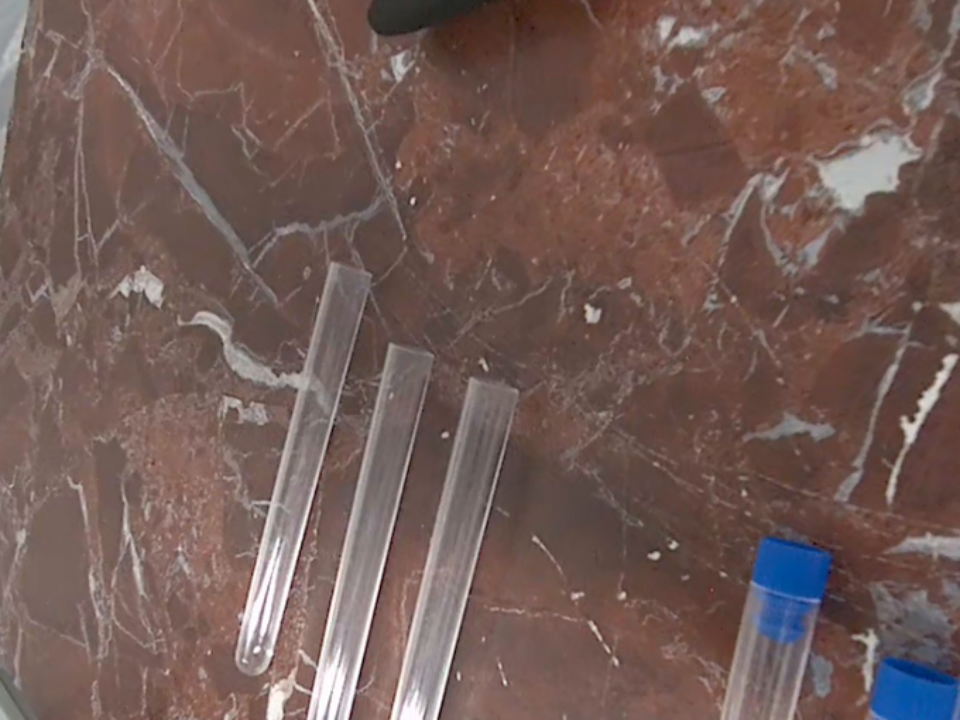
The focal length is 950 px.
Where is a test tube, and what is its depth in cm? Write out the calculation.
Position in the image: (340, 302)
Edges: (245, 672), (351, 268)
Size in pixels = √((351 - 245)² + (672 - 268)²) = 418 px
Physical size ≈ 15.0 cm
Distance from the camera = focal length × physical size / size in pixels = 950 × 15.0 / 418 = 34.1 cm
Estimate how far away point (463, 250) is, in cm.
30.5
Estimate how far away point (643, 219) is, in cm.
25.7
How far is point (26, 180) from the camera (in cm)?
56.9
